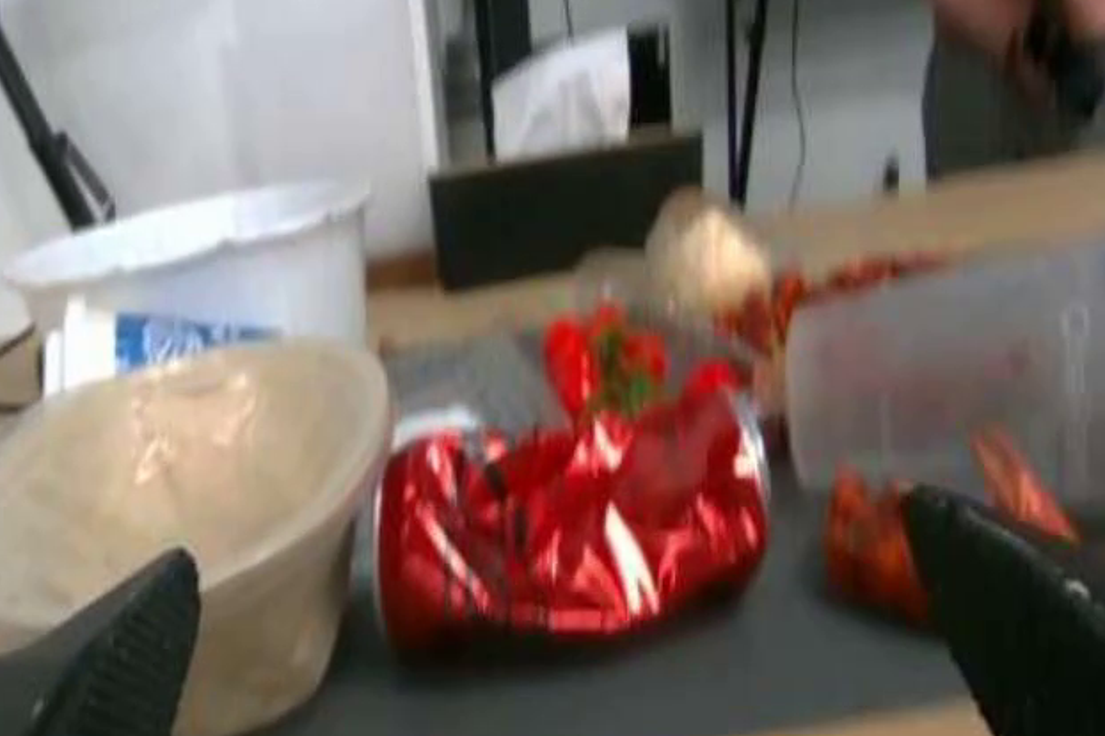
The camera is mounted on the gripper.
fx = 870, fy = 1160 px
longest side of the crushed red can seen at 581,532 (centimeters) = 13
